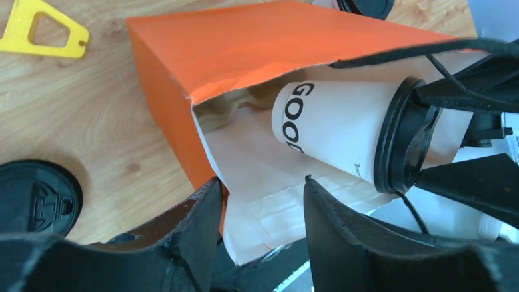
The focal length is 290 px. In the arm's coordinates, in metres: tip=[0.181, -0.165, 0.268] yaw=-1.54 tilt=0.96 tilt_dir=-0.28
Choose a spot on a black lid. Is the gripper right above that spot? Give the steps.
Black lid: at (365, 0)
Spot straight below the gripper: (185, 160)
Error right in the image ≈ 0.201 m
Error up in the image ≈ 0.206 m
Image right, in the arm's axes = (cos(yaw), sin(yaw)) = (cos(-1.54), sin(-1.54)) = (0.031, -1.000)
Image up, in the arm's axes = (-sin(yaw), cos(yaw)) = (1.000, 0.031)
Move = error right × image right + error up × image up = 0.201 × (0.031, -1.000) + 0.206 × (1.000, 0.031) = (0.212, -0.195) m
Target = tip + move = (0.181, -0.165) + (0.212, -0.195) = (0.393, -0.360) m
Distance to move = √(0.212² + (-0.195)²) = 0.288 m
Lined up (within 0.02 m)? 0.288 ≥ 0.02, so no
